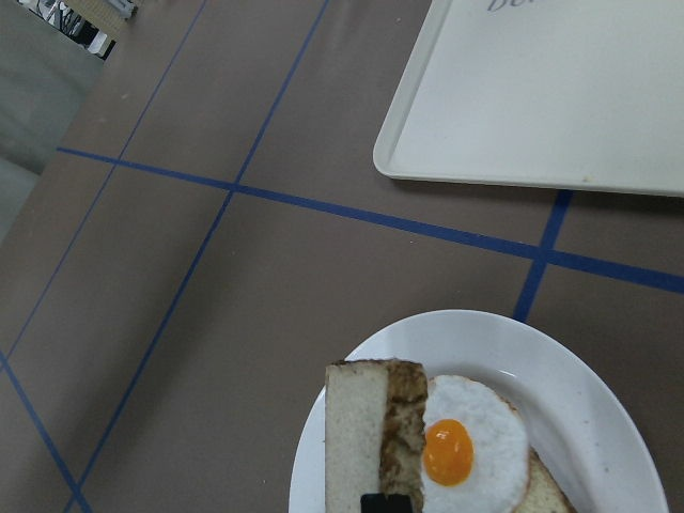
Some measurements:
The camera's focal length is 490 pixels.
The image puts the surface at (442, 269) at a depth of 37.2 cm.
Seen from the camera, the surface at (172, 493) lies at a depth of 45.2 cm.
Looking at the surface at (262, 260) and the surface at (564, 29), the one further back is the surface at (262, 260).
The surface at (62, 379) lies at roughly 66.2 cm from the camera.
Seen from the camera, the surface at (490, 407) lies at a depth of 26.6 cm.
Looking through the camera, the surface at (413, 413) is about 16.1 cm away.
